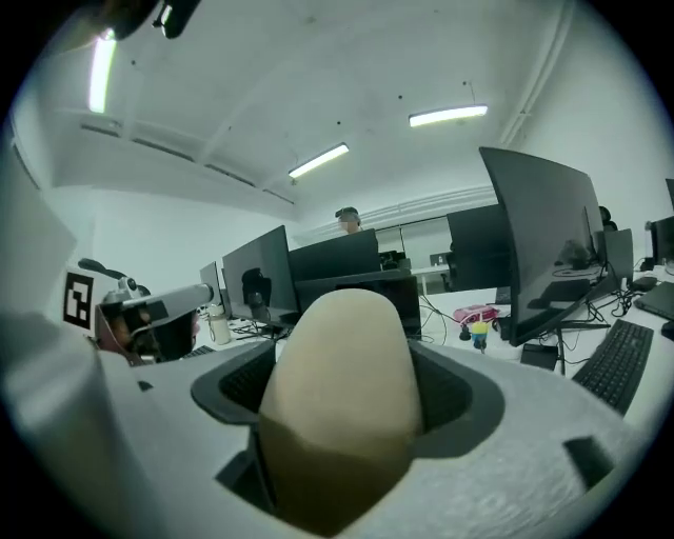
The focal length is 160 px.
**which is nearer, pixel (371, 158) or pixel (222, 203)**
pixel (222, 203)

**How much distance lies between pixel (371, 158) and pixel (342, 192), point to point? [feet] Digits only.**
3.4

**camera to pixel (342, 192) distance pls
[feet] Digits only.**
12.0

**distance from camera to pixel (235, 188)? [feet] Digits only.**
9.5

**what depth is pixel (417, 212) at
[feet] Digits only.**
9.8

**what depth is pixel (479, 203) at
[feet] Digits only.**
7.9

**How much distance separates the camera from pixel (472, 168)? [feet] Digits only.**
7.4

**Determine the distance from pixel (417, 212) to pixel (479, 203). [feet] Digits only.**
4.3

